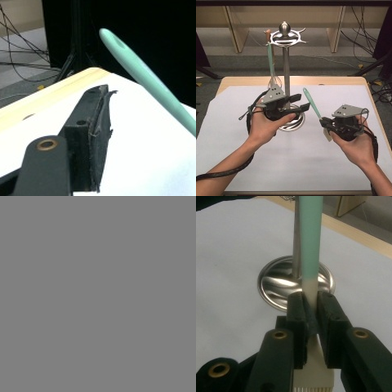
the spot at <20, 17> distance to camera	1.7 m.
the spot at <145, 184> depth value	0.3 m.
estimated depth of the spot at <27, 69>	2.0 m.
